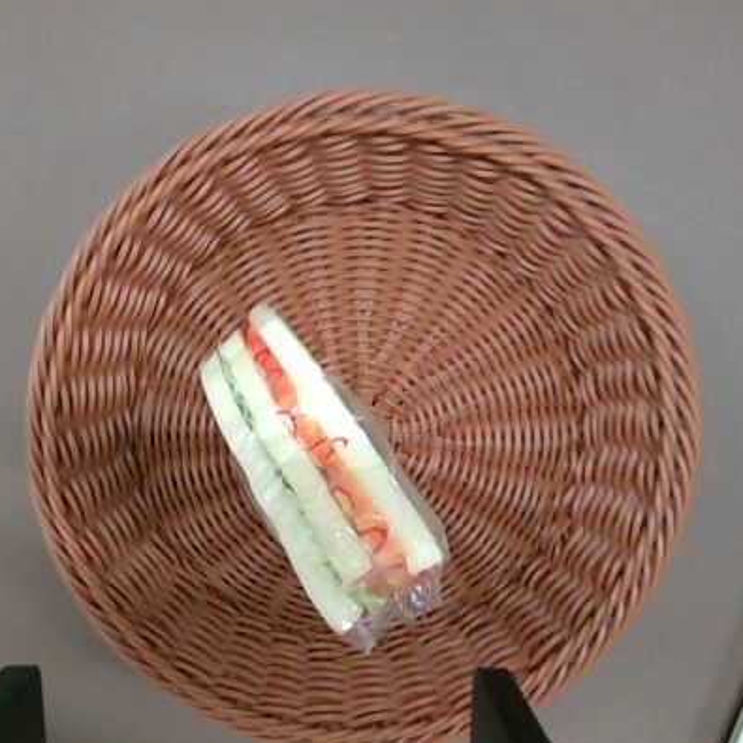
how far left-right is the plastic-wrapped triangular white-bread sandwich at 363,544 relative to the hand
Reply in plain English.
For the plastic-wrapped triangular white-bread sandwich at 363,544: 0.029 m to the right.
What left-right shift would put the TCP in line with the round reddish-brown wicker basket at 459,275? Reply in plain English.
Best guess: 0.080 m to the right.
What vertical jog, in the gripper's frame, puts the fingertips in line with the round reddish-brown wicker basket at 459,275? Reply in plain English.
Just 0.101 m up.
